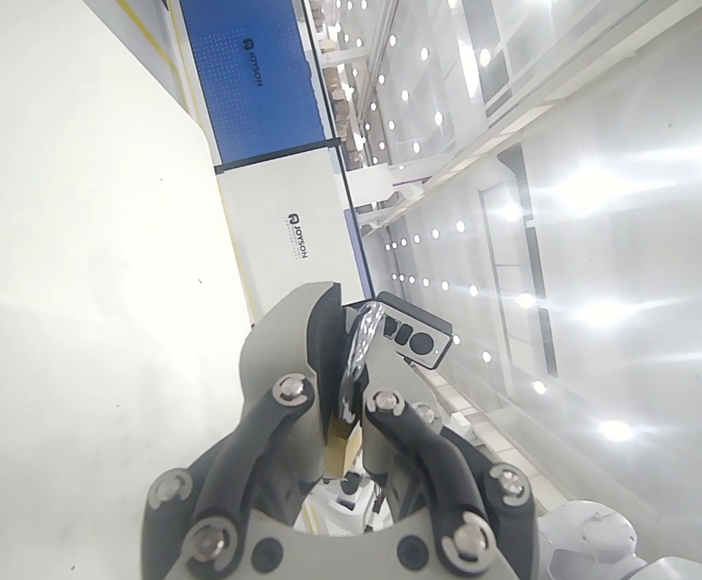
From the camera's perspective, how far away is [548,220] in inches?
180.85

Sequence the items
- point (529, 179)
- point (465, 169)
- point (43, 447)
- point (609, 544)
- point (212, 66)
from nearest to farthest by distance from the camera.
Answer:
point (43, 447), point (609, 544), point (212, 66), point (529, 179), point (465, 169)

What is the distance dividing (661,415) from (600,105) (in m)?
3.494

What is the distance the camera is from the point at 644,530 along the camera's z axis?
380.9 centimetres

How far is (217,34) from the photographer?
3076 millimetres

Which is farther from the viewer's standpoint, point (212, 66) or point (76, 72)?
point (212, 66)

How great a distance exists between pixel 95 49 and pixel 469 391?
7376 millimetres

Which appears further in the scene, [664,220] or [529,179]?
[529,179]

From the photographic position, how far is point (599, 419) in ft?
14.130

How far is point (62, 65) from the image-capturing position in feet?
0.905

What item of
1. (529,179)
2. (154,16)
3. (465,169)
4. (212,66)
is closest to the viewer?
(154,16)

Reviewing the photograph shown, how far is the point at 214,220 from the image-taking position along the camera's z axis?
0.627 metres

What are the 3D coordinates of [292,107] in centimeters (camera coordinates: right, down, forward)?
(-51.2, -158.4, 311.1)

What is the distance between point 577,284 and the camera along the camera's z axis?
434.7 centimetres

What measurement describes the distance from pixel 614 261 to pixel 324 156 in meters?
3.421

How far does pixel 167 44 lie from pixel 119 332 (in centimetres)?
360.6

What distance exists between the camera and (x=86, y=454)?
0.202 metres

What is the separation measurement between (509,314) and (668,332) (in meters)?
2.251

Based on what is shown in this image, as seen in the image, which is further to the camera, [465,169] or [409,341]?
[465,169]

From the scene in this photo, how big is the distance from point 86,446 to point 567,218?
16.872 feet

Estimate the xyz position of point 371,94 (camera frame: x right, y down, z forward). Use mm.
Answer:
(385, -3690, 6761)

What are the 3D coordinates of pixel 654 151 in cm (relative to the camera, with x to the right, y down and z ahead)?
(300.5, -137.8, 334.6)

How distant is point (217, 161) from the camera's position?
3170mm
